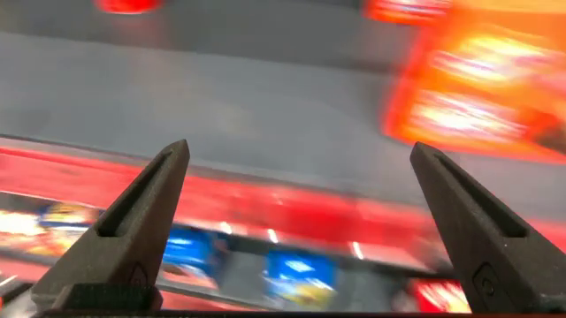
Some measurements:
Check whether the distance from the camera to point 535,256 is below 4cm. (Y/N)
N
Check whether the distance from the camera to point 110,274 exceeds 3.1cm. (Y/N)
Y
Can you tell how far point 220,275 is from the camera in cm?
Roughly 59.8cm from the viewpoint.
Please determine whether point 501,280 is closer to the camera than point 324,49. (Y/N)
Y
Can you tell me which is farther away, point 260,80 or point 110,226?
Looks like point 260,80.
